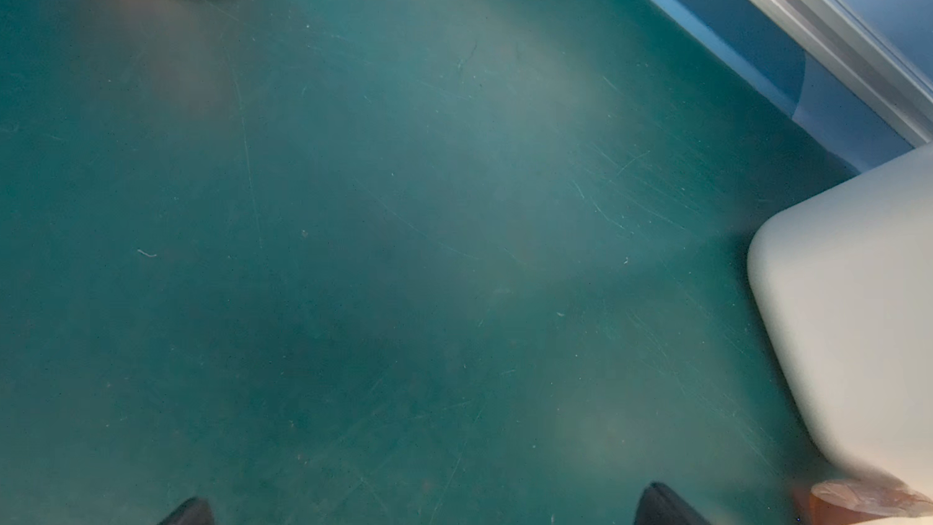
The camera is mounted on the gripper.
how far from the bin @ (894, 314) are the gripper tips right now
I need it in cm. 31.2 cm.
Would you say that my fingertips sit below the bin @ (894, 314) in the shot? Yes.
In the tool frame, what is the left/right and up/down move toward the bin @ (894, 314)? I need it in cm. 27.6 cm right; 4.8 cm down.
